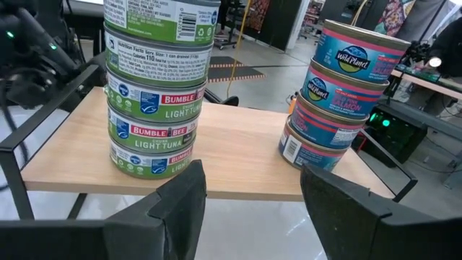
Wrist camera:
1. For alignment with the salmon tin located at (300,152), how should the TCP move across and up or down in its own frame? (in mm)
69 mm right, 66 mm down.
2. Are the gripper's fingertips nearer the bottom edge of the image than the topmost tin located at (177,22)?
Yes.
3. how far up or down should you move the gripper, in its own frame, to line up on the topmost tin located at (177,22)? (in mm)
69 mm up.
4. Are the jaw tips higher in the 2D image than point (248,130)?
No.
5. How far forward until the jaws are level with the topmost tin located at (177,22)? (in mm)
66 mm.
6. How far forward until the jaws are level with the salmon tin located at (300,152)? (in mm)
159 mm.
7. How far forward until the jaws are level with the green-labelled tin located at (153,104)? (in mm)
72 mm.
